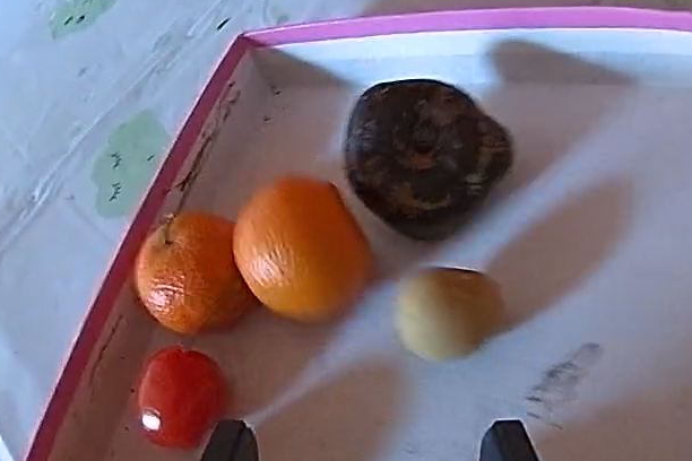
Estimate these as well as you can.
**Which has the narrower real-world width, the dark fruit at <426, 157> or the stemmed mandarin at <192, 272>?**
stemmed mandarin

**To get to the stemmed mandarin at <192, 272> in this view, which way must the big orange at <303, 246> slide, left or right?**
left

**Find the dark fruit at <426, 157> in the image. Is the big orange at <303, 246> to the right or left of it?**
left

